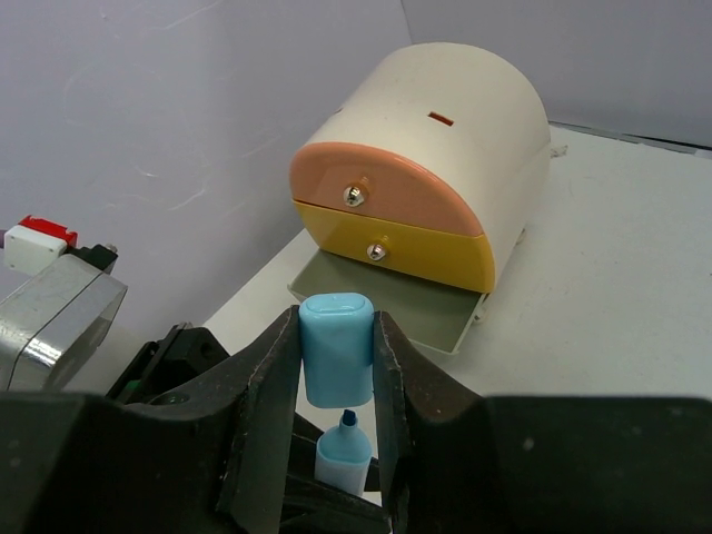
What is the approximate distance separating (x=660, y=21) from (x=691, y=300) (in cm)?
32.8

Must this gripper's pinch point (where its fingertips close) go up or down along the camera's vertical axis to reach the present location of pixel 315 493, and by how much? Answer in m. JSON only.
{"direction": "down", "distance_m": 0.077}

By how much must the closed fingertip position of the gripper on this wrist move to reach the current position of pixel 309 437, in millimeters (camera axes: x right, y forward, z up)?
(-16, 56, -61)

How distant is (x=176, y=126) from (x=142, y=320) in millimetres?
287

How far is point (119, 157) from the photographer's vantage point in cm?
53.9

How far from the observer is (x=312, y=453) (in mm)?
204

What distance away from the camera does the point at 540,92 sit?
2.218 ft

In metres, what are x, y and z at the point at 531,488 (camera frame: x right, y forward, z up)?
(0.012, 0.030, -0.015)

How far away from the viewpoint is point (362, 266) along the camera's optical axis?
0.548m

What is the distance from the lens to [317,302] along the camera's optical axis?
13.5 centimetres

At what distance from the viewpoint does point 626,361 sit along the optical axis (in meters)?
0.426

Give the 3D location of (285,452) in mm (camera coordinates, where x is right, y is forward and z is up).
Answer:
(-18, 107, -44)

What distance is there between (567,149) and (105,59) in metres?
0.609

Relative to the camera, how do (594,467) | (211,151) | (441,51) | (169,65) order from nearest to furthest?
(594,467), (441,51), (169,65), (211,151)

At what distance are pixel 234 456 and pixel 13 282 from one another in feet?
1.963

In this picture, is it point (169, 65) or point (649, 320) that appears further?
point (169, 65)

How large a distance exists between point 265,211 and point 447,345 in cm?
42.4

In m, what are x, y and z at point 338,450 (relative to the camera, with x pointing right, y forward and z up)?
(-0.007, 0.179, -0.073)

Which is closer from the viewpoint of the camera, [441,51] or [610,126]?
[441,51]

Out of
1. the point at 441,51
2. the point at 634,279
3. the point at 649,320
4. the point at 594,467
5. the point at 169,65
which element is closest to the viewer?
the point at 594,467

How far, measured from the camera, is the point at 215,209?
0.655 metres

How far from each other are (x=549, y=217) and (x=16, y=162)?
2.071 feet

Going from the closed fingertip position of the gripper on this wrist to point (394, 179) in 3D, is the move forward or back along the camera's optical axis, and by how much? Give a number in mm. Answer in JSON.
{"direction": "forward", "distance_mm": 210}

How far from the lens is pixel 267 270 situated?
0.689 meters

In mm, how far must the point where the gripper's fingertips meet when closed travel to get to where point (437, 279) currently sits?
301

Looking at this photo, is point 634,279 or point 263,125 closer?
point 634,279

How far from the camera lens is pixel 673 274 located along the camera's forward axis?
46.2cm
